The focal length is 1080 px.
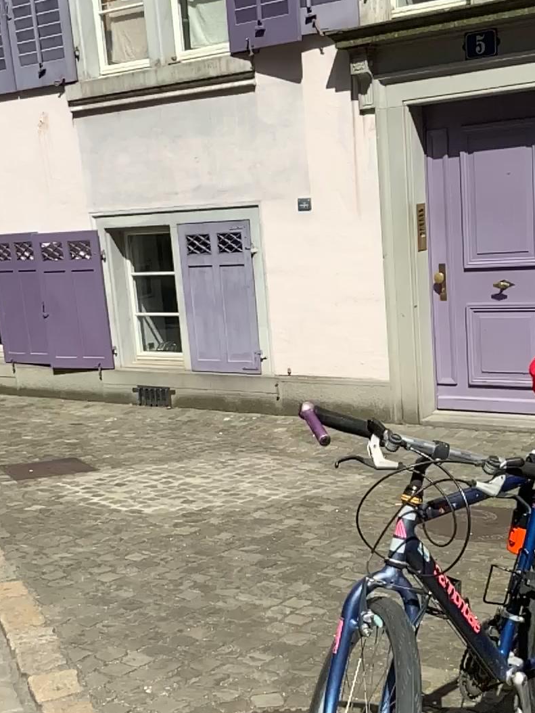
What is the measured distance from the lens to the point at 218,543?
4569 millimetres

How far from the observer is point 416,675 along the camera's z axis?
2176 millimetres

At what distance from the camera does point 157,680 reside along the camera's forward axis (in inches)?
128

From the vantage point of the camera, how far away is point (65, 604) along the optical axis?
13.0 feet

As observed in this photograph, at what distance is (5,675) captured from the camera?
3.44 m

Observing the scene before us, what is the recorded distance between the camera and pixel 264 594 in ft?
13.0

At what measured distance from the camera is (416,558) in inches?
85.2

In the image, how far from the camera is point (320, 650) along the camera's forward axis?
3442 millimetres
